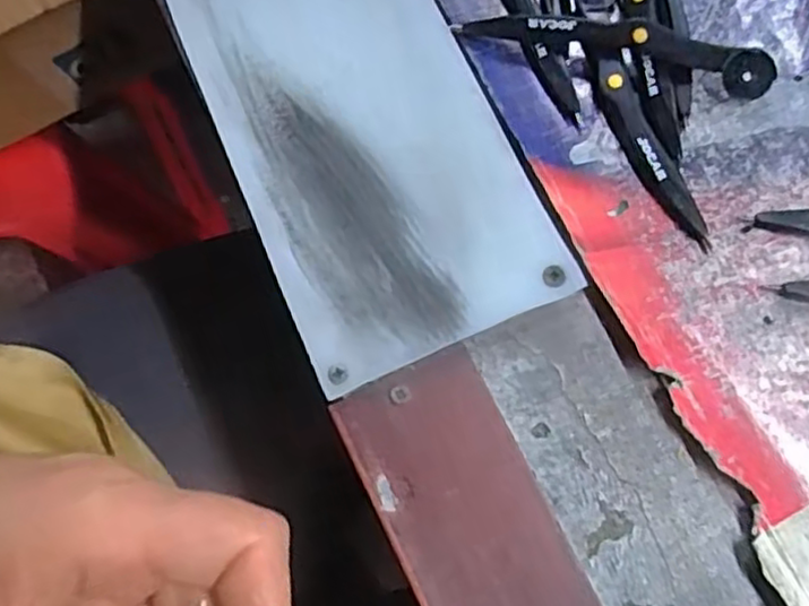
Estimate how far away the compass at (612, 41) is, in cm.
28.1
